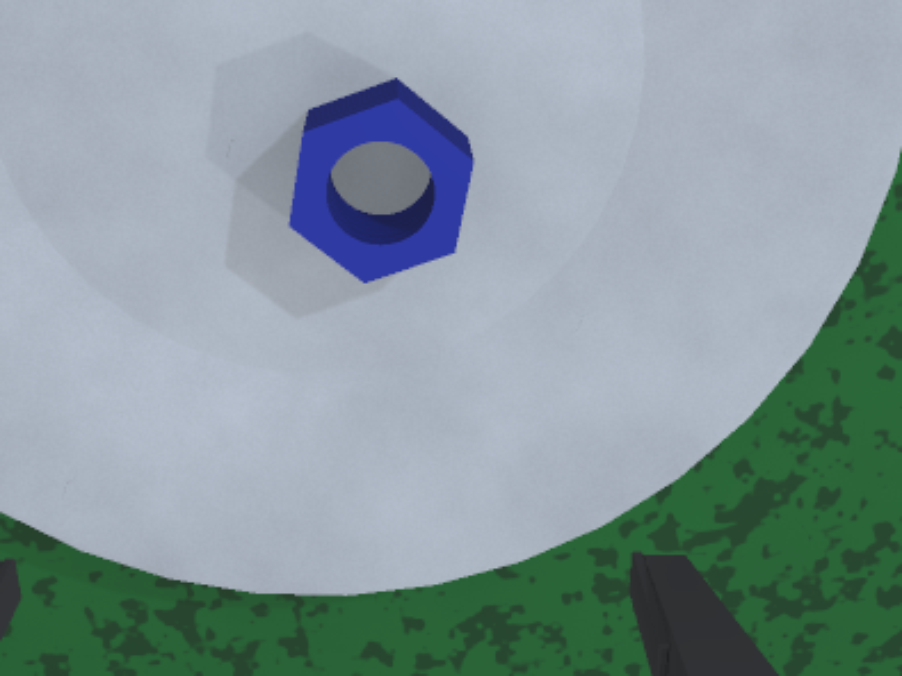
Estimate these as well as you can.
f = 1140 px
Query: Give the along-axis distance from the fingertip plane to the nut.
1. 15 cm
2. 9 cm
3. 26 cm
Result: 1.
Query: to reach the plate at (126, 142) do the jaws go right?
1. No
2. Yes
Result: 1.
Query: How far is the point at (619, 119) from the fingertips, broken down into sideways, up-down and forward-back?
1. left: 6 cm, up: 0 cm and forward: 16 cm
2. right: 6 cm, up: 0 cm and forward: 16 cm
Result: 2.
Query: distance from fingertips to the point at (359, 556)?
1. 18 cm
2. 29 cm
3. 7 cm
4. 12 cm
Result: 1.
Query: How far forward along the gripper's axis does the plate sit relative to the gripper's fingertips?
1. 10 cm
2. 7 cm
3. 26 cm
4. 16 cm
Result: 4.
